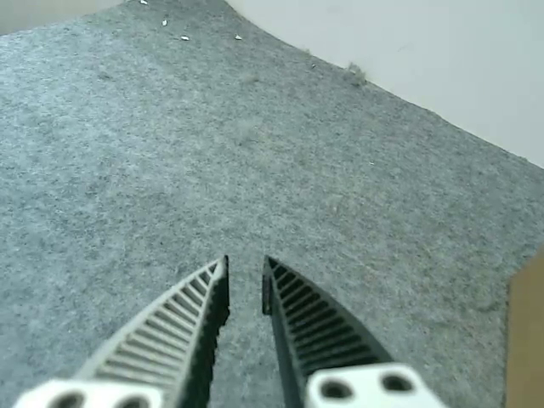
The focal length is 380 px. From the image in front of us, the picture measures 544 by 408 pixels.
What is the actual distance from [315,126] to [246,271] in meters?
0.20

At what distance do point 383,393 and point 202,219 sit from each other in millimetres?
223

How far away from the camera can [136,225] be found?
266 millimetres

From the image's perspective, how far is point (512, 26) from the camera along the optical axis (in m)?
0.37

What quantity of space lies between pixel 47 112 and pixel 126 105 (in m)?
0.07

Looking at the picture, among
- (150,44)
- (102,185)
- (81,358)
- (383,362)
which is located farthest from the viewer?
(150,44)

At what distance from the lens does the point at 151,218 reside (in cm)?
27.2

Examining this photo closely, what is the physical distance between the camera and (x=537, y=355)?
21.8cm

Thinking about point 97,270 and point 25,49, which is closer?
point 97,270

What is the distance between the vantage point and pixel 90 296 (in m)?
0.23

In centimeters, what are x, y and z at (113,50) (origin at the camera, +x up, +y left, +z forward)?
(17.0, 17.2, 42.1)

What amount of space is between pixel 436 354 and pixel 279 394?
105 mm

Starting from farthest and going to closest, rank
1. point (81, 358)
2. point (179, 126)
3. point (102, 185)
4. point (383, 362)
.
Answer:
point (179, 126) > point (102, 185) > point (81, 358) > point (383, 362)

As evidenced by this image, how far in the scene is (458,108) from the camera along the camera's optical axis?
0.44 meters

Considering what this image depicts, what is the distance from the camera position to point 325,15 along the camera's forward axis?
0.47m

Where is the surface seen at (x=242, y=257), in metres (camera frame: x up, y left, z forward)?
(-0.036, 0.020, 0.263)

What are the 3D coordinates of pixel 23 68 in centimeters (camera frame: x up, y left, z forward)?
(13.3, 23.8, 36.9)

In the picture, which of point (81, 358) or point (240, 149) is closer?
point (81, 358)

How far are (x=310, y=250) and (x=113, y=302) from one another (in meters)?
0.14

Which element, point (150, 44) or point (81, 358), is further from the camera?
point (150, 44)

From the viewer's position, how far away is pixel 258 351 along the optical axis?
222 mm

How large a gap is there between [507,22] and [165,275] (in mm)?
394

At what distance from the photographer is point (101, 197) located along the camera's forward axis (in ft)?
0.91
